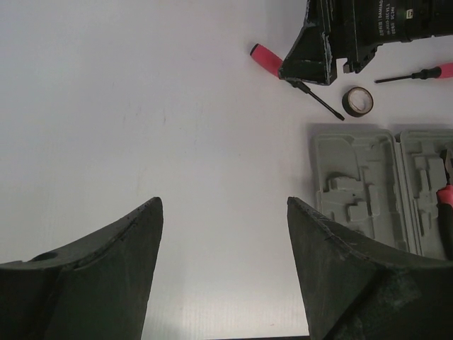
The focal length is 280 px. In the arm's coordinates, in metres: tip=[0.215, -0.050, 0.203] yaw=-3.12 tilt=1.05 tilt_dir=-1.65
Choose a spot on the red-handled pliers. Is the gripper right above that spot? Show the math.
Red-handled pliers: at (442, 219)
Spot straight below the gripper: (200, 212)
Error right in the picture ≈ 0.337 m
Error up in the picture ≈ -0.013 m
Picture right, in the arm's axes = (cos(yaw), sin(yaw)) = (cos(-3.12), sin(-3.12)) = (-1.000, -0.022)
Picture up, in the arm's axes = (-sin(yaw), cos(yaw)) = (0.022, -1.000)
Move = error right × picture right + error up × picture up = 0.337 × (-1.000, -0.022) + (-0.013) × (0.022, -1.000) = (-0.337, 0.006) m
Goal = tip + move = (0.215, -0.050) + (-0.337, 0.006) = (-0.122, -0.044) m
Length of the move = √((-0.337)² + 0.006²) = 0.337 m
Lined up (within 0.02 m)? 0.337 ≥ 0.02, so no
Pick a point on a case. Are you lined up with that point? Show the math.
Case: at (379, 180)
Spot straight below the gripper: (200, 212)
Error right in the picture ≈ 0.250 m
Error up in the picture ≈ 0.042 m
Picture right, in the arm's axes = (cos(yaw), sin(yaw)) = (cos(-3.12), sin(-3.12)) = (-1.000, -0.022)
Picture up, in the arm's axes = (-sin(yaw), cos(yaw)) = (0.022, -1.000)
Move = error right × picture right + error up × picture up = 0.250 × (-1.000, -0.022) + 0.042 × (0.022, -1.000) = (-0.249, -0.048) m
Goal = tip + move = (0.215, -0.050) + (-0.249, -0.048) = (-0.034, -0.098) m
Length of the move = √((-0.249)² + (-0.048)²) = 0.254 m
Lined up (within 0.02 m)? 0.254 ≥ 0.02, so no
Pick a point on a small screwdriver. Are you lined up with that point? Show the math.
Small screwdriver: at (423, 74)
Spot straight below the gripper: (200, 212)
Error right in the picture ≈ 0.341 m
Error up in the picture ≈ 0.207 m
Picture right, in the arm's axes = (cos(yaw), sin(yaw)) = (cos(-3.12), sin(-3.12)) = (-1.000, -0.022)
Picture up, in the arm's axes = (-sin(yaw), cos(yaw)) = (0.022, -1.000)
Move = error right × picture right + error up × picture up = 0.341 × (-1.000, -0.022) + 0.207 × (0.022, -1.000) = (-0.336, -0.215) m
Goal = tip + move = (0.215, -0.050) + (-0.336, -0.215) = (-0.121, -0.265) m
Length of the move = √((-0.336)² + (-0.215)²) = 0.399 m
Lined up (within 0.02 m)? 0.399 ≥ 0.02, so no
